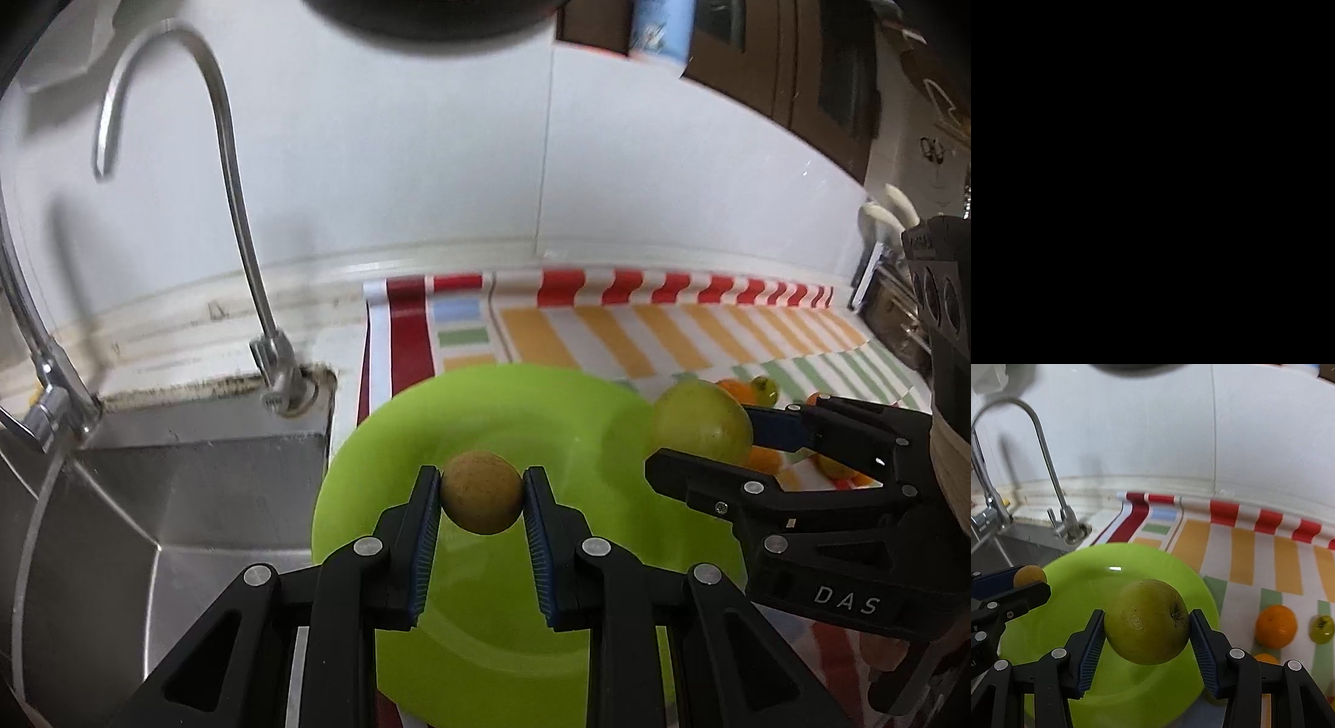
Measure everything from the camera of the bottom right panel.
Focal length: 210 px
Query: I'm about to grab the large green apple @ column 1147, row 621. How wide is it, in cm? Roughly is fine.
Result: 5 centimetres, roughly.
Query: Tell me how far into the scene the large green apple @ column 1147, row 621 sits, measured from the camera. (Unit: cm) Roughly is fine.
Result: The large green apple @ column 1147, row 621 sits about 9 centimetres away.
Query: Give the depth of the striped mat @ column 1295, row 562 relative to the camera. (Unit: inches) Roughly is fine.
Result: Roughly 9 inches.
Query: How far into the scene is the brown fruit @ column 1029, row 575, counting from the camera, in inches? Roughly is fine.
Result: Estimated at 6 inches.
